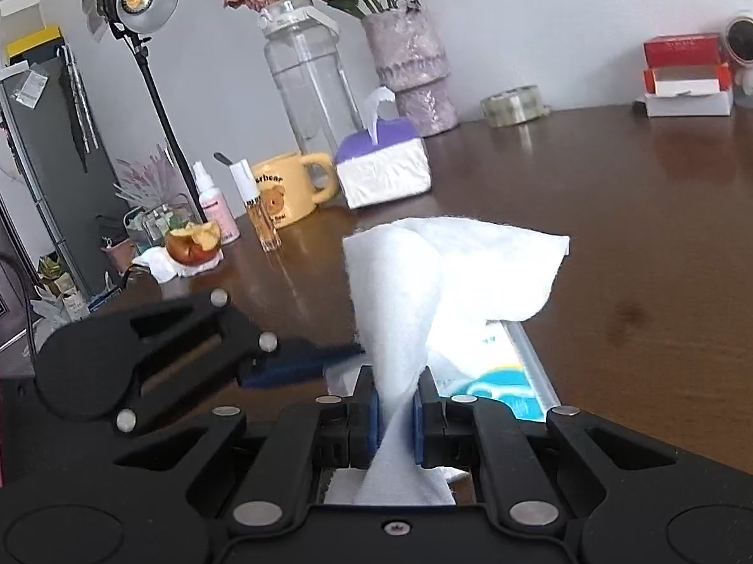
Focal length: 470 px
For a two-finger grasp, how wide is the tissue pack? Reply in plain English.

I'd say 9.6 centimetres.

Pick the nearer of the bitten apple and the flower vase. Reply in plain English.

It looks like the bitten apple is nearer.

What distance separates the yellow mug from the camera? Reply in plain English.

About 56.2 centimetres.

I'd like to know which is nearer the camera: the white wipe cloth or the tape roll. Reply in plain English.

The white wipe cloth is closer.

Tell me the distance between the yellow mug seen at x=285, y=188 and the bitten apple seen at x=193, y=244. Reply in plain English.

That's roughly 13.1 centimetres.

For my depth test, please say which of the tissue pack and the brown wooden table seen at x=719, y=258 is the farther object. Reply in plain English.

The tissue pack, by depth.

